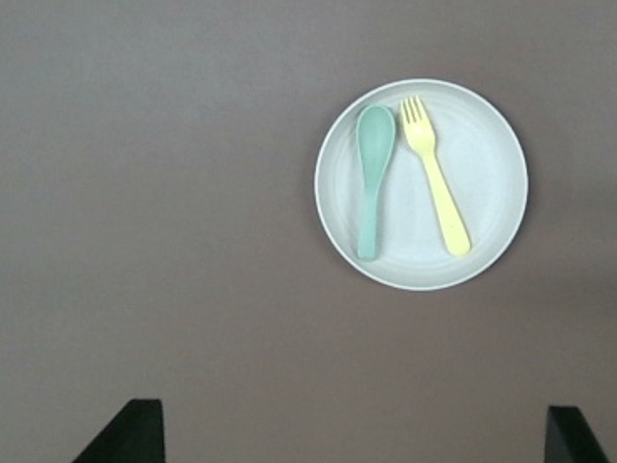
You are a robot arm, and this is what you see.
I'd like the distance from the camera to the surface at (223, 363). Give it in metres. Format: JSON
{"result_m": 0.685}
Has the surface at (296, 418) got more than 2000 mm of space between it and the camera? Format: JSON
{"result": false}
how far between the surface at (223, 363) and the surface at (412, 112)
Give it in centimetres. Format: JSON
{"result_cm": 31.8}
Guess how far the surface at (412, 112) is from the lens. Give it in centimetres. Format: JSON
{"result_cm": 59.9}
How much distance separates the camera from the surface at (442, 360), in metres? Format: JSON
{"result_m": 0.643}
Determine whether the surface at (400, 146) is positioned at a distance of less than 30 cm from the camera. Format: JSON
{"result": false}
